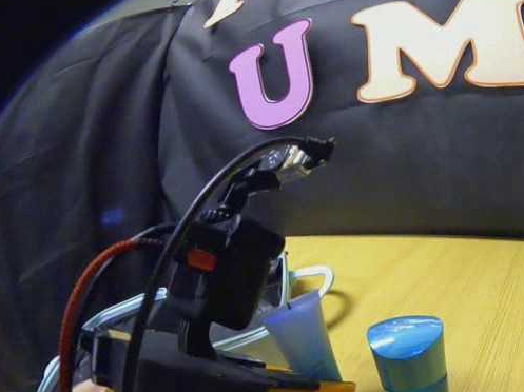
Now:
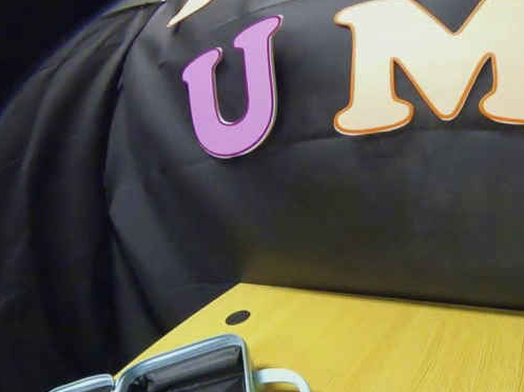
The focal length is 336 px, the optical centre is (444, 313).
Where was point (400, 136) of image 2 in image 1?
[407, 102]
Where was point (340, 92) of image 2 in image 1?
[361, 73]
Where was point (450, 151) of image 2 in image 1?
[446, 110]
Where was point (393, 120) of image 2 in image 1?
[401, 90]
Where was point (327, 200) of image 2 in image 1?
[354, 155]
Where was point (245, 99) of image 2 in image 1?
[286, 83]
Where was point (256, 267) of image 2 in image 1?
[300, 216]
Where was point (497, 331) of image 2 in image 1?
[492, 250]
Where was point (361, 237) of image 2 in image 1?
[381, 182]
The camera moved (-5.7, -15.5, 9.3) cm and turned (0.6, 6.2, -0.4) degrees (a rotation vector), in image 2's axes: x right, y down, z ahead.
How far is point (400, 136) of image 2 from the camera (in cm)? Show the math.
Match in image 1: (407, 102)
Lens distortion: too large to triangulate
Depth ≈ 41.1 cm
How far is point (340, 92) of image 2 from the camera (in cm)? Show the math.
Match in image 1: (361, 73)
Lens distortion: too large to triangulate
Depth ≈ 37.9 cm
